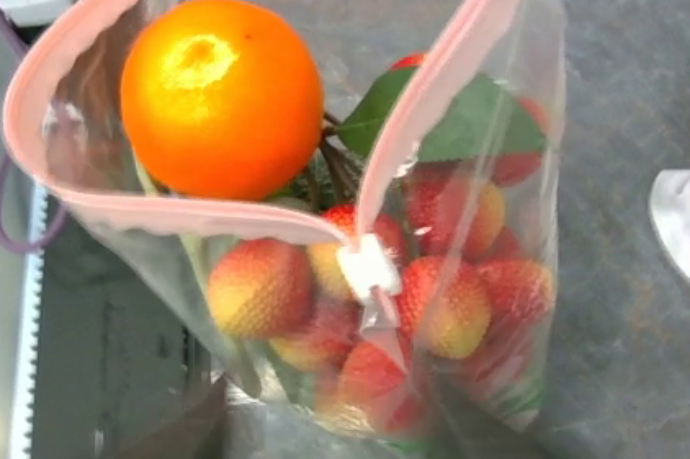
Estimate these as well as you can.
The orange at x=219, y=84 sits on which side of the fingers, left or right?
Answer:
left
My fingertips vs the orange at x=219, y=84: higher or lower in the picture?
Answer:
lower
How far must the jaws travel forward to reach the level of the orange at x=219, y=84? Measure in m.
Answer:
0.110 meters
